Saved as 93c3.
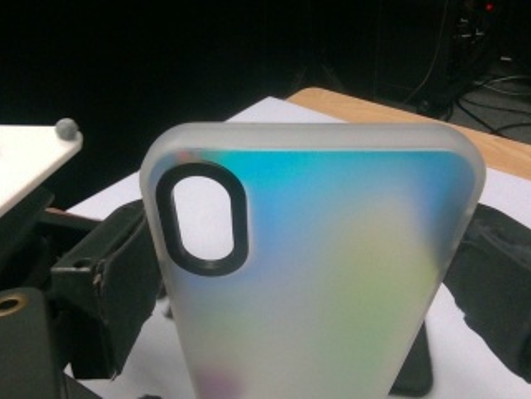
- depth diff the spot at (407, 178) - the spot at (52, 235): -0.083m
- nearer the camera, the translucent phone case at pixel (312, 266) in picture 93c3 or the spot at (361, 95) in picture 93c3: the translucent phone case at pixel (312, 266) in picture 93c3
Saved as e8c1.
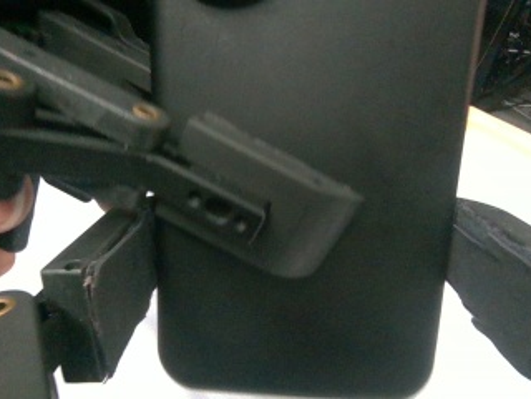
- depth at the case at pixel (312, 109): 0.079m
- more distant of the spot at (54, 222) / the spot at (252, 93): the spot at (54, 222)
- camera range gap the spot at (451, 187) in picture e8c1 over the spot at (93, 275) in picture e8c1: 0.021m
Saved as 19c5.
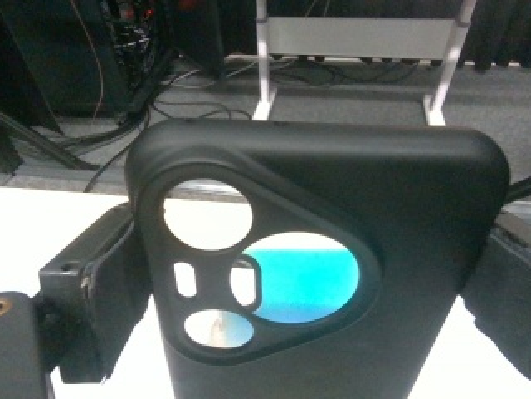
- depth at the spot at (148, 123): 1.643m
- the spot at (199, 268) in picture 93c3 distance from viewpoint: 0.080m
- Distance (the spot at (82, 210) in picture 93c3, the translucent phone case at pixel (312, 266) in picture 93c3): 0.414m
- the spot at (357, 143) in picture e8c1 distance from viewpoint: 0.081m
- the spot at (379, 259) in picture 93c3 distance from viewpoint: 0.079m
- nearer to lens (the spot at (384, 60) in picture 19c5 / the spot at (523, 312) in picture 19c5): the spot at (523, 312) in picture 19c5
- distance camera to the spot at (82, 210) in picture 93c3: 0.425m
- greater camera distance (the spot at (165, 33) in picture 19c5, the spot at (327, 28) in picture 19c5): the spot at (165, 33) in picture 19c5
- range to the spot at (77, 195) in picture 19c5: 0.428m
